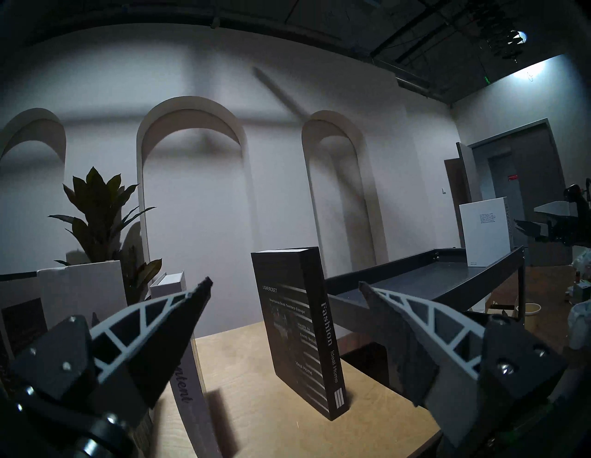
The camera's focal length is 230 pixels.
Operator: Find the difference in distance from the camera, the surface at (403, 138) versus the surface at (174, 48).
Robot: 1.0 metres
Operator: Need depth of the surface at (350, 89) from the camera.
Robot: 2.3 metres
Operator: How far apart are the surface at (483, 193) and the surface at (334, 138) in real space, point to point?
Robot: 4.9 metres
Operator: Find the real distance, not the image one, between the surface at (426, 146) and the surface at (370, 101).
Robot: 1.4 metres
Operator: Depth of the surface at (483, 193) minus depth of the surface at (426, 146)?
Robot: 1.7 metres
